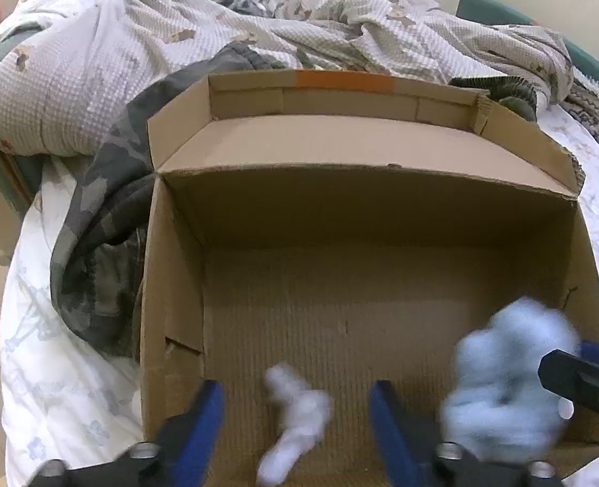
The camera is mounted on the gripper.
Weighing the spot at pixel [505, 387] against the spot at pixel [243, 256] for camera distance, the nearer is the spot at pixel [505, 387].
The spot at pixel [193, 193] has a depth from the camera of 18 cm.
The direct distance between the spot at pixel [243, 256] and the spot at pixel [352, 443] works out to 16 cm.
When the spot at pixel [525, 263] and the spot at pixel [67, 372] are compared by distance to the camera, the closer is the spot at pixel [67, 372].
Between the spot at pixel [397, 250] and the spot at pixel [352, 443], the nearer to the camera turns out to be the spot at pixel [352, 443].
